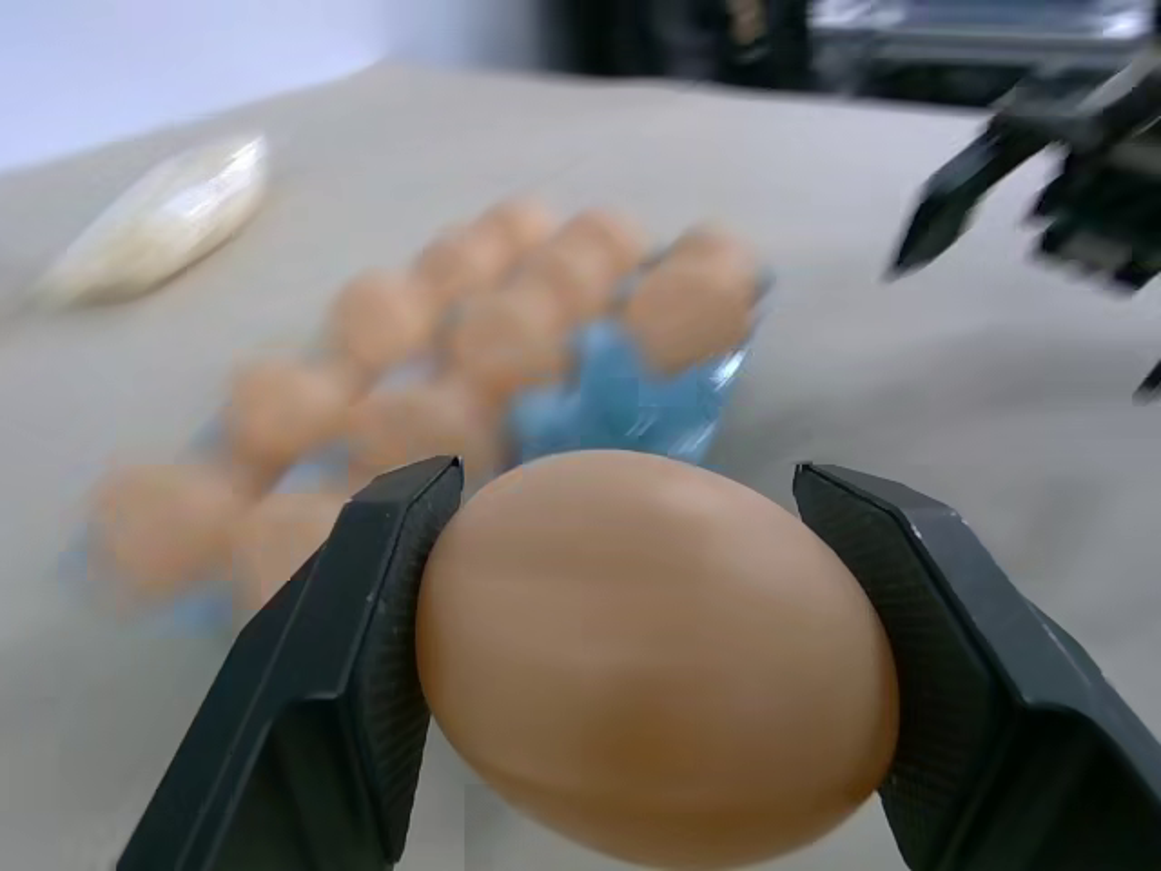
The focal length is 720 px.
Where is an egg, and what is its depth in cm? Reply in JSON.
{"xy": [655, 663], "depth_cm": 6.5}
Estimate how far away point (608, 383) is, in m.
0.213
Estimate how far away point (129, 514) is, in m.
0.179
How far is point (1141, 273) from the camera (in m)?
0.228
